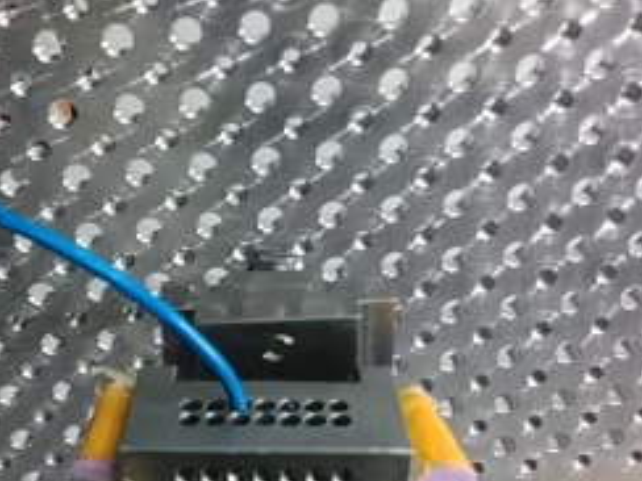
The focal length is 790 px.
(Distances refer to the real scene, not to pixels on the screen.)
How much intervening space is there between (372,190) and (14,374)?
142 millimetres

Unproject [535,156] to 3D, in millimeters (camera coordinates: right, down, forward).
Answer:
(66, -26, 255)

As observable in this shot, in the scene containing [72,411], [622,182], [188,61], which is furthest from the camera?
[72,411]

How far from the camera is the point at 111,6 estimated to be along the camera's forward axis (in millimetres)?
227

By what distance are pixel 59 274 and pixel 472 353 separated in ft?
0.477

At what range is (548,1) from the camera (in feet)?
0.776

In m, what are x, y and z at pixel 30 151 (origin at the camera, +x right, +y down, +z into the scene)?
(-0.090, -0.028, 0.243)

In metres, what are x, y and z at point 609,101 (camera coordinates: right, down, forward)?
(0.086, -0.041, 0.250)

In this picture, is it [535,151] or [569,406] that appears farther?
[569,406]

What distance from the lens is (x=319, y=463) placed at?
119 millimetres

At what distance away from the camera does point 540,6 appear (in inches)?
9.33

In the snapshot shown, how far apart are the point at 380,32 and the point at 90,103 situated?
0.088 metres

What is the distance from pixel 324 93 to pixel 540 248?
8.9 centimetres

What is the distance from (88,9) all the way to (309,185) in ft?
0.275

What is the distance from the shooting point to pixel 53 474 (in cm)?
29.2

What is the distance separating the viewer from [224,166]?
0.248m

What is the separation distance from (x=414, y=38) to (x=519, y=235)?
74 mm

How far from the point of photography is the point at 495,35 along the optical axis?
0.241 metres

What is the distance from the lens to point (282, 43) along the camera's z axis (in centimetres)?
23.5

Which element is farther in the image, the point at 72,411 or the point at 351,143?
the point at 72,411

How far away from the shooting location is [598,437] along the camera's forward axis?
30.2cm

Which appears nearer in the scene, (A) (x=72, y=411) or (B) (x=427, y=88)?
(B) (x=427, y=88)

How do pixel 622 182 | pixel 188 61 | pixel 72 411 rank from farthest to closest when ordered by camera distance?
pixel 72 411, pixel 622 182, pixel 188 61
